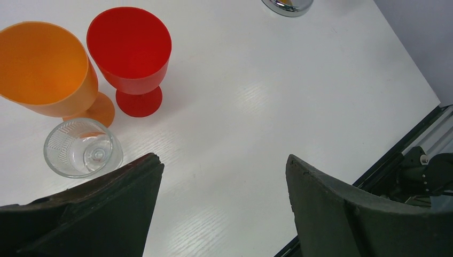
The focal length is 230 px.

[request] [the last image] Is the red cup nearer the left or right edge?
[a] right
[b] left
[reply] [b] left
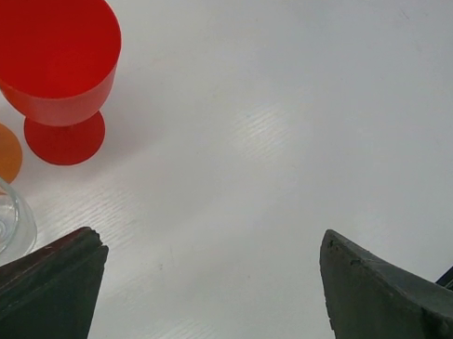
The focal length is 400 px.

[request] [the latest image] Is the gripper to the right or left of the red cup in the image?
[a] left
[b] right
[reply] [b] right
